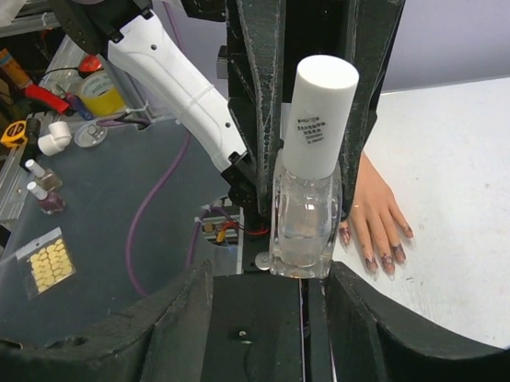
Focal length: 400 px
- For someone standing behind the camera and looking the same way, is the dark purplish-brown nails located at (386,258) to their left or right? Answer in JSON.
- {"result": "right"}
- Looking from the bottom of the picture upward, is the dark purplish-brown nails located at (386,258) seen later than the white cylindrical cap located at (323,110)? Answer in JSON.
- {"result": "no"}
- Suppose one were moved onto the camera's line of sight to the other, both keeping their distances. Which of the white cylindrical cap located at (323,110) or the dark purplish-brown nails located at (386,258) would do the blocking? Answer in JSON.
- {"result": "the white cylindrical cap"}
